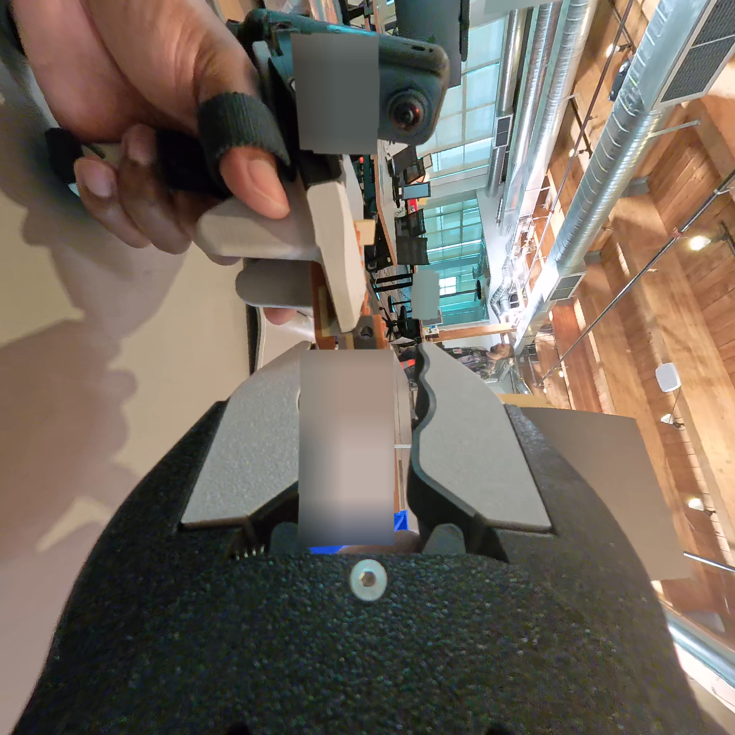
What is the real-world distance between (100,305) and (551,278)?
503.9cm

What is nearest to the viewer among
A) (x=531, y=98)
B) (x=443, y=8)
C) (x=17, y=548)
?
(x=17, y=548)

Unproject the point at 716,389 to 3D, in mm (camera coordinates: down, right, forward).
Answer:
(195, 3093, 2730)

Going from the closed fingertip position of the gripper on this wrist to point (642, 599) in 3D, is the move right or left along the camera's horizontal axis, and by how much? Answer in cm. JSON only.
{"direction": "right", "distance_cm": 4.6}

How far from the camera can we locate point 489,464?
7.4 cm

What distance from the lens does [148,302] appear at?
7.65 inches

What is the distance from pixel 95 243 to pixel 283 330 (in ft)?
0.583

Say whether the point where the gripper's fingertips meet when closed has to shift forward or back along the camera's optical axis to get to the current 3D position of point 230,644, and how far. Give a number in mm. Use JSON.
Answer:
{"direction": "back", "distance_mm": 101}

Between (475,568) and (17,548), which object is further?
(17,548)

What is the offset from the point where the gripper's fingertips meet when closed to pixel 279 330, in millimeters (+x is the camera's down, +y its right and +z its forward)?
(-30, -93, 181)

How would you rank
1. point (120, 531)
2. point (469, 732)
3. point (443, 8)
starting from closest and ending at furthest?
point (469, 732) → point (120, 531) → point (443, 8)

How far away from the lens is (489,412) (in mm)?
90

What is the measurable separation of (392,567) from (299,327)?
339 millimetres

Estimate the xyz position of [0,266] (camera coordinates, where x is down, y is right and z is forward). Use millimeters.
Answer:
(-43, -154, 130)

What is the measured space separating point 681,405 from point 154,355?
4.063 metres

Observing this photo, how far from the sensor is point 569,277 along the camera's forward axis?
4.003m

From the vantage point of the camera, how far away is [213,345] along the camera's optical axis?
0.245 meters

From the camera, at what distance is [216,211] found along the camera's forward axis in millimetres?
122

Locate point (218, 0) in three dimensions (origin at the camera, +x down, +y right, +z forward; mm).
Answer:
(-365, -149, 307)

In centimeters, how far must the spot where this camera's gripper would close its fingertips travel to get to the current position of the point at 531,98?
635.8

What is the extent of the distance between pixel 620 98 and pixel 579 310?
282.9cm

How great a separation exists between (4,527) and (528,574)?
0.613 ft

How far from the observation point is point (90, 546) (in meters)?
0.150

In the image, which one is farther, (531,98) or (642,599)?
(531,98)

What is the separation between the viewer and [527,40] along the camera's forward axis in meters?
4.474

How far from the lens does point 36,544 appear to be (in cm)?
13.1

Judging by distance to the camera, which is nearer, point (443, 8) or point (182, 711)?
point (182, 711)
